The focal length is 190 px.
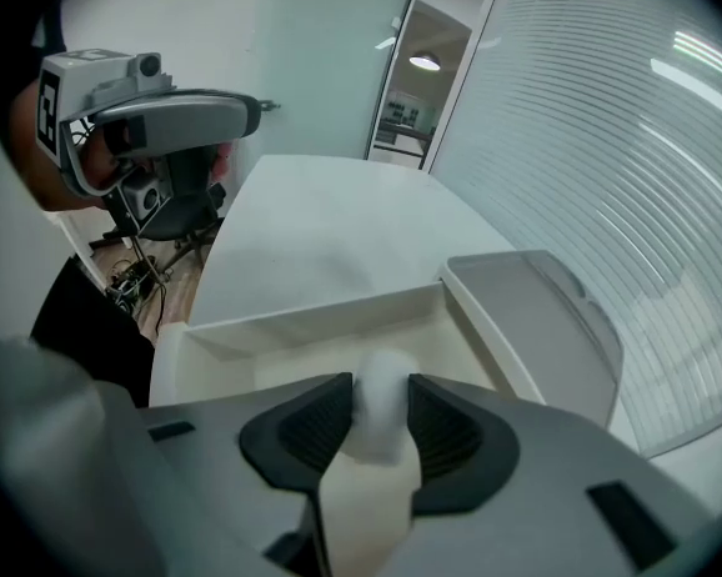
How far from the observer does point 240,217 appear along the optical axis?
262 mm

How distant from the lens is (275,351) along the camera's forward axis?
0.506 feet

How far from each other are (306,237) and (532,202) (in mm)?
505

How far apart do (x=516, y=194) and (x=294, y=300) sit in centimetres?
54.9

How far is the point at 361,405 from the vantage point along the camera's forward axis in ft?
0.336

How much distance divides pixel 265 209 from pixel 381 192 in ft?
0.833

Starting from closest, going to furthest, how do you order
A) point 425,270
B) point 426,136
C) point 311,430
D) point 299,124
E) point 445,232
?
1. point 311,430
2. point 425,270
3. point 445,232
4. point 299,124
5. point 426,136

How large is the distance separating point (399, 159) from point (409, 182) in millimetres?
2234

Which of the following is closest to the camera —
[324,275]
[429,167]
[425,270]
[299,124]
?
[324,275]

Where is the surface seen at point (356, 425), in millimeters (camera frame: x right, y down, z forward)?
(-4, 82, 100)

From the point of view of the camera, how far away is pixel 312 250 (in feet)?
0.787

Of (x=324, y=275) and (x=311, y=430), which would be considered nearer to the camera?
(x=311, y=430)

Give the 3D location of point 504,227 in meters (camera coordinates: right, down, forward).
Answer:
(0.382, -0.162, 0.410)

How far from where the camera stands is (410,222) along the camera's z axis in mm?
331

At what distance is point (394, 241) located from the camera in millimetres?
282

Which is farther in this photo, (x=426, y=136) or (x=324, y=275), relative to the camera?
(x=426, y=136)

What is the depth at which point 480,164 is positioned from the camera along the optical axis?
0.432 metres

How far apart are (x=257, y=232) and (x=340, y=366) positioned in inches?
8.38

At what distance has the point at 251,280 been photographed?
194 millimetres

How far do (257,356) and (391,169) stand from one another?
66.2cm

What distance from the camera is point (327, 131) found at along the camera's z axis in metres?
1.122

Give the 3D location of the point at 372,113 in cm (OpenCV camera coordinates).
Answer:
(6.1, -128.0, 106.5)
